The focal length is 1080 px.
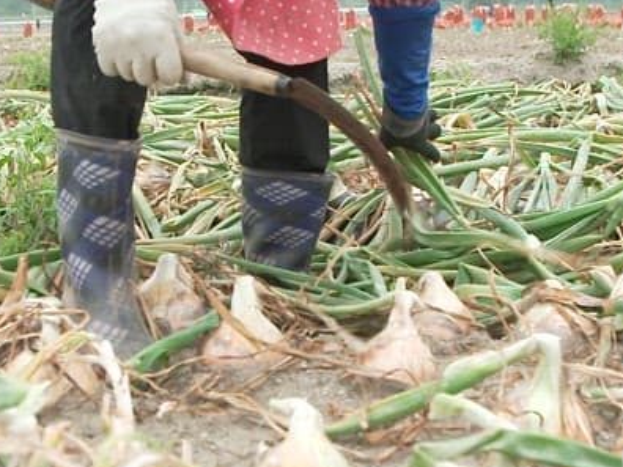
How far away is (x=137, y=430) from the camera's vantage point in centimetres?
113

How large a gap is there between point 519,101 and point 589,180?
91 centimetres

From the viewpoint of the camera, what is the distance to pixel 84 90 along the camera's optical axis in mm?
1363

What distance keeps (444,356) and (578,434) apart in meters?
0.32

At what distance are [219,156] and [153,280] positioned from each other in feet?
2.50

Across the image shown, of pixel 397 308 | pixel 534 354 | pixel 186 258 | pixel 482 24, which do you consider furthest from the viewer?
pixel 482 24

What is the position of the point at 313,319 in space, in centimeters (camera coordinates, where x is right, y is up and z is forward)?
(0, -12, 144)

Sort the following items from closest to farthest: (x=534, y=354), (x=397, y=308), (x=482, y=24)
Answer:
1. (x=534, y=354)
2. (x=397, y=308)
3. (x=482, y=24)

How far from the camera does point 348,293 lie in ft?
4.87

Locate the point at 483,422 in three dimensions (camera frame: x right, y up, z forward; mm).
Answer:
(150, -164, 946)

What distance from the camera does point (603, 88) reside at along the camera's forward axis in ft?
9.11

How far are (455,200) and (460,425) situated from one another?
621mm

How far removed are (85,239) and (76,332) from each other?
289 millimetres

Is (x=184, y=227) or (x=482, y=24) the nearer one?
(x=184, y=227)

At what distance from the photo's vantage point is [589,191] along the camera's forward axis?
75.7 inches

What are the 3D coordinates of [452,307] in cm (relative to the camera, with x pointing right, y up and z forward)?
(18, -9, 137)

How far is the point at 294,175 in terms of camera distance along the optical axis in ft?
5.26

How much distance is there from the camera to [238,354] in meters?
1.28

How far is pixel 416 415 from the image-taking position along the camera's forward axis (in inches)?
44.2

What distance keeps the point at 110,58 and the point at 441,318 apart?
1.68 feet

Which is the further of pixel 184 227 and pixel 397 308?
pixel 184 227

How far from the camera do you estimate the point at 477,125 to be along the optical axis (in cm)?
240

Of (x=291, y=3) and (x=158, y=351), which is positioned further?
(x=291, y=3)
